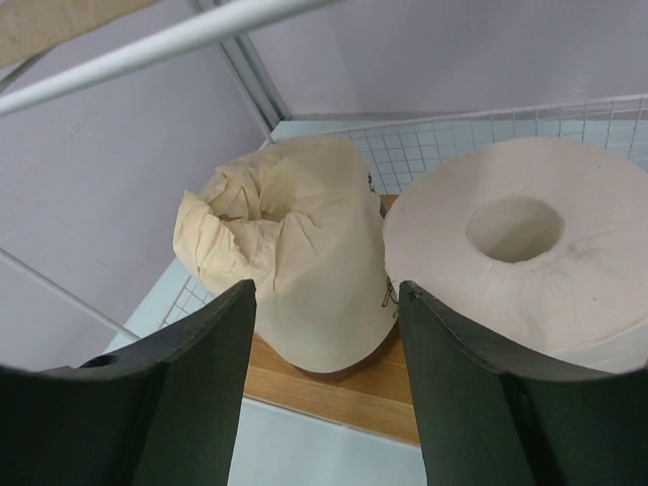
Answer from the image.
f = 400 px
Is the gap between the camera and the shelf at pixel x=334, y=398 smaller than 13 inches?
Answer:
yes
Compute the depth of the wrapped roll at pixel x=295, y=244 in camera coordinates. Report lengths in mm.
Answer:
183 millimetres
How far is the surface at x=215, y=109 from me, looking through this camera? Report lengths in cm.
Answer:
48.6 centimetres
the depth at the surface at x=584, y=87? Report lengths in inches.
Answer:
13.1 inches
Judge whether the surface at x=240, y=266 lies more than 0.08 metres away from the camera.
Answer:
yes
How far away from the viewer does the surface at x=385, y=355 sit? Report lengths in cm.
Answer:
25.4 centimetres
